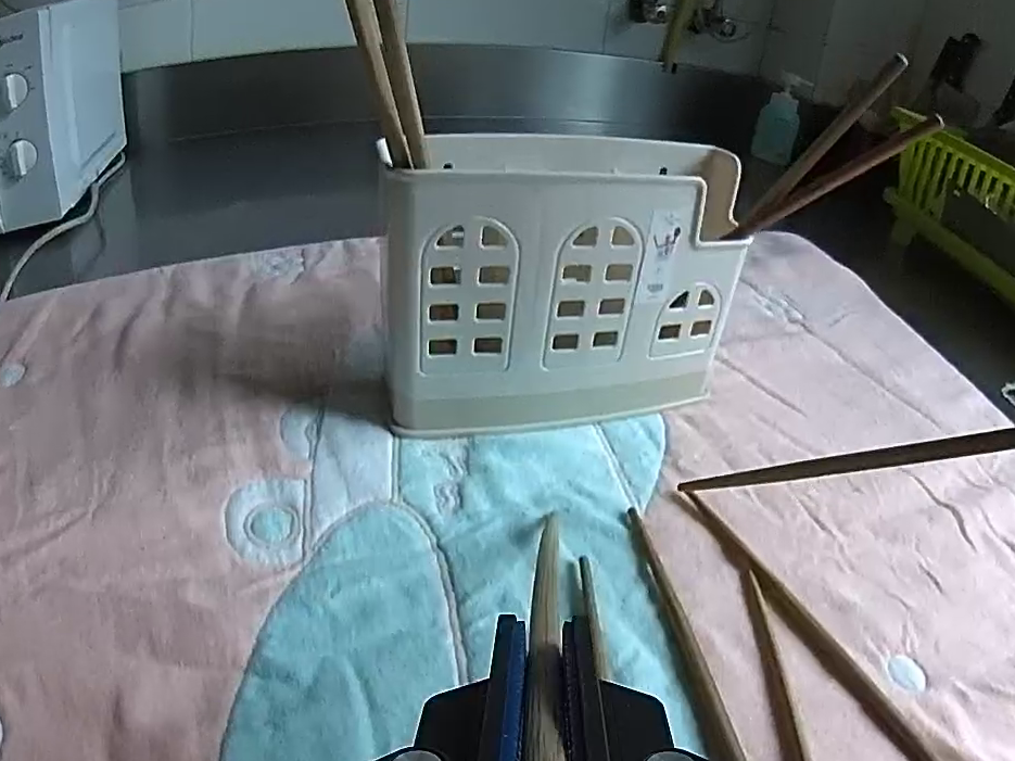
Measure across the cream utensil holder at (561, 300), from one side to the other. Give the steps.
Real size ~ 15.7 cm
Edge pixels: (565, 137), (565, 426)
Apparent size = 426 - 137 = 289 px
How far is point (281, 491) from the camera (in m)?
0.30
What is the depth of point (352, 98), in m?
0.88
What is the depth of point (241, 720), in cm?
21.7
